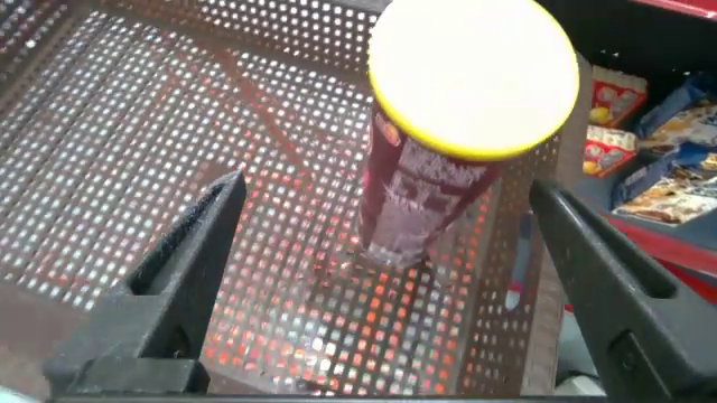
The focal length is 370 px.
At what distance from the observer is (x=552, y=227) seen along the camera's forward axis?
4.42 inches

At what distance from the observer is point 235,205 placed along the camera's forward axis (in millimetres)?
120

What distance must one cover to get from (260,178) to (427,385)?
0.215 meters

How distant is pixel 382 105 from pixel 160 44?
0.347 meters

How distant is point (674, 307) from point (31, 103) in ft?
1.540

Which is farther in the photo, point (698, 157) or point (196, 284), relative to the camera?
point (698, 157)

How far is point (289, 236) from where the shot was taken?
0.315m

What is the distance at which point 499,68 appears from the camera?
0.124 metres

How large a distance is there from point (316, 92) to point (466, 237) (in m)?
0.194

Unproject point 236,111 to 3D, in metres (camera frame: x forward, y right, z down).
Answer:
(0.353, -0.114, -0.090)

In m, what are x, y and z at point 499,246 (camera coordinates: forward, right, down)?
(0.293, 0.111, 0.031)

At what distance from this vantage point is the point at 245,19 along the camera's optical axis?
1.161 feet

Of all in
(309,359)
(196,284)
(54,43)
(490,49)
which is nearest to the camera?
(196,284)

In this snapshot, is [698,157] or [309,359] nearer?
[309,359]

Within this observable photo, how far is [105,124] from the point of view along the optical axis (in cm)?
34.3

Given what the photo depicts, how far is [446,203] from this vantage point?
0.156 meters

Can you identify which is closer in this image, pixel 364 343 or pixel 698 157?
pixel 364 343

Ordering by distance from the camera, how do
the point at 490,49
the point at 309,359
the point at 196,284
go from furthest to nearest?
1. the point at 309,359
2. the point at 490,49
3. the point at 196,284

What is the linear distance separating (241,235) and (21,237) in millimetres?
179

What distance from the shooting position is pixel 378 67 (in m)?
0.124

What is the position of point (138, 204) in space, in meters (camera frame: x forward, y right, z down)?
(0.321, -0.189, -0.002)

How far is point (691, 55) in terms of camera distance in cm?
56.3

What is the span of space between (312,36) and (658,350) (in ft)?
1.139
